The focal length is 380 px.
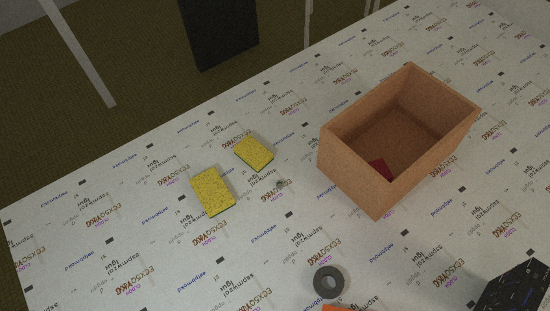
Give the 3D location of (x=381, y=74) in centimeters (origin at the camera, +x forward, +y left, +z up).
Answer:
(112.9, -31.6, 23.9)

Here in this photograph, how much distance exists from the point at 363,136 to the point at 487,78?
42.7 cm

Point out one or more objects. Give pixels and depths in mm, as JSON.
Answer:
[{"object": "sponge", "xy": [253, 153], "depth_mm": 970}]

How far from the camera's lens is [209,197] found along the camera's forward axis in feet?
2.987

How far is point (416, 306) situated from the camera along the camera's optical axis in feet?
2.588

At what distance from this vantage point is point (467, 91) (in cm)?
108.2

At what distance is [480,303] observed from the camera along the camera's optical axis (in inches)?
30.02

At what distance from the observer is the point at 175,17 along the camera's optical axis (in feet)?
8.830

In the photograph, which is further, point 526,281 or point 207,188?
point 207,188

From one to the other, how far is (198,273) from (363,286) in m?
0.359

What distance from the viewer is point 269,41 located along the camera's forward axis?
2.519 meters

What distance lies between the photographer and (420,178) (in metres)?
0.905

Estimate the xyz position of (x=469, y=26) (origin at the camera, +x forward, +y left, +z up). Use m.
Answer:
(1.221, -0.624, 0.412)

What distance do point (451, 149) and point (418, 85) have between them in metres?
0.179

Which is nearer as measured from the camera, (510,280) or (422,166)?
(510,280)

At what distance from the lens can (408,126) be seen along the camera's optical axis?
102.3 centimetres

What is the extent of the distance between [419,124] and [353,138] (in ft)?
0.619

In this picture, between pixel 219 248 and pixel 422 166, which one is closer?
pixel 422 166
